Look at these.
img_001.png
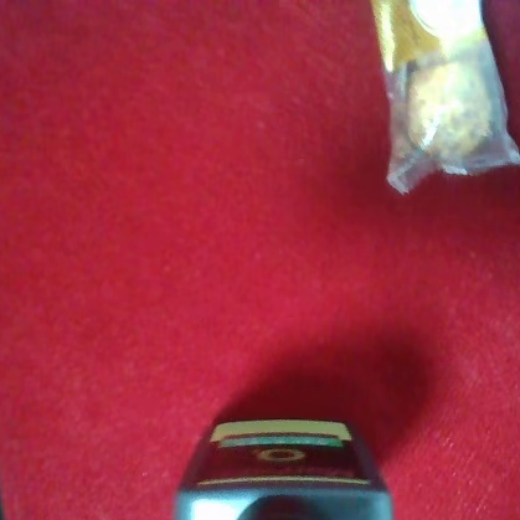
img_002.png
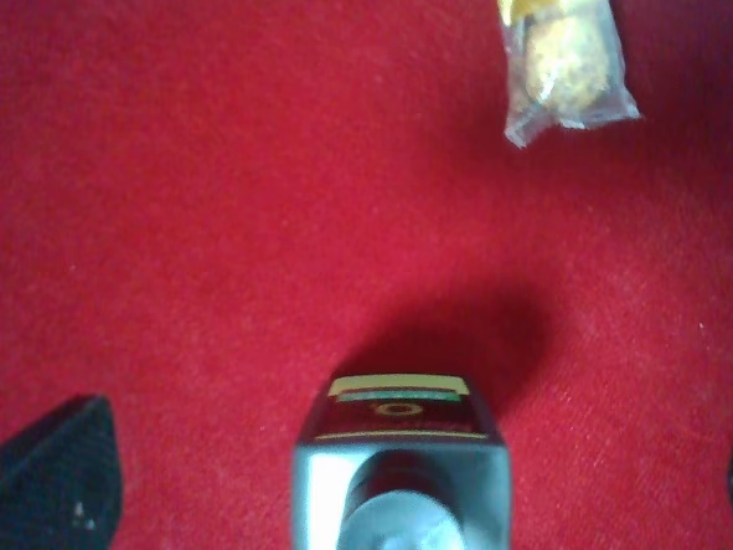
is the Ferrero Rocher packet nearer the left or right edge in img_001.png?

right

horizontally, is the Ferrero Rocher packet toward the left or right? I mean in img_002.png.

right

